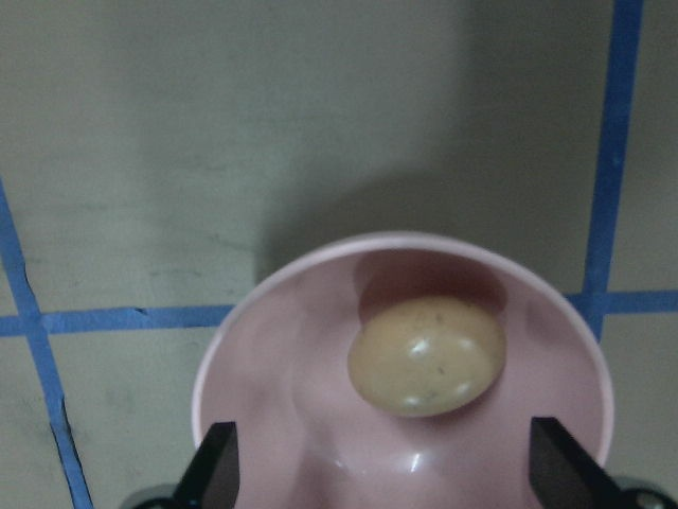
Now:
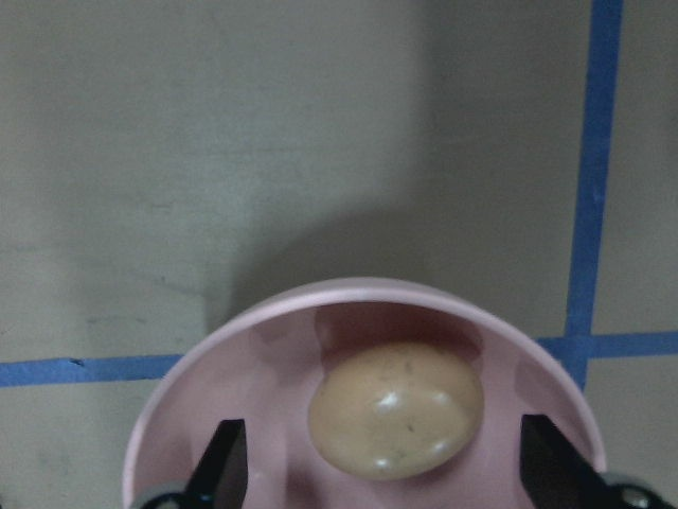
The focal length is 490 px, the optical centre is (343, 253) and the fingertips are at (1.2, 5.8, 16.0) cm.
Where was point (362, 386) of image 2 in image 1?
[397, 334]
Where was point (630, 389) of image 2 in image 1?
[644, 344]
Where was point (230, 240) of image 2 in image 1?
[277, 200]
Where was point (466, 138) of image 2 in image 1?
[494, 105]
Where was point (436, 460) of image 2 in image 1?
[463, 400]
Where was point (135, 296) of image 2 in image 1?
[192, 251]
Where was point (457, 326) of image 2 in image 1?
[483, 281]
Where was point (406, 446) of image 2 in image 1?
[437, 387]
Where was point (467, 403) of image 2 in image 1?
[491, 350]
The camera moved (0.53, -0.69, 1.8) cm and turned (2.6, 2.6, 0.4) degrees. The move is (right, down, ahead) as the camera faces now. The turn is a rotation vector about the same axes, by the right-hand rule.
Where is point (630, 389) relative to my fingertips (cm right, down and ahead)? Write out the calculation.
Match in image 1: (644, 344)
Lens distortion: small
With the camera's turn undone = (644, 344) rotated by (-2.6, -2.6, -0.4) degrees = (617, 362)
Shift in y = 362 - 389 = -27 px
Pixels from centre = 362 - 253 = 109 px
Depth = (focal length × move down - pixels from centre × move ahead) / shift = (490 × (-0.69) - 109 × 1.8) / (-27) = (-338.1 - 196.2) / (-27) = -534.3 / (-27) = 19.8 cm
Right of the camera = (x - centre x) × depth / focal length = (630 - 343) × 19.8 / 490 = 11.6 cm
Down from the camera = (y - centre y) × depth / focal length = (389 - 253) × 19.8 / 490 = 5.5 cm
From the fingertips = (right, down, depth) - fingertips = (11.6, 5.5, 19.8) - (1.2, 5.8, 16.0) = (10.4, -0.3, 3.8) cm
Would the fingertips close on that exact spot? no
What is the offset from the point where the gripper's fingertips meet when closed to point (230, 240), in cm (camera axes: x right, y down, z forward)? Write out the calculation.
Match in image 1: (277, 200)
Lens distortion: small
With the camera's turn undone = (277, 200) rotated by (-2.6, -2.6, -0.4) degrees = (254, 223)
Shift in x = 254 - 230 = 24 px
Pixels from centre = 254 - 343 = -89 px
Depth = (focal length × move right - pixels from centre × move ahead) / shift = (490 × 0.53 - (-89) × 1.8) / 24 = (259.7 - (-160.2)) / 24 = 419.9 / 24 = 17.5 cm
Right of the camera = (x - centre x) × depth / focal length = (230 - 343) × 17.5 / 490 = -4.0 cm
Down from the camera = (y - centre y) × depth / focal length = (240 - 253) × 17.5 / 490 = -0.5 cm
From the fingertips = (right, down, depth) - fingertips = (-4.0, -0.5, 17.5) - (1.2, 5.8, 16.0) = (-5.2, -6.3, 1.5) cm
Would the fingertips close on that exact spot? no
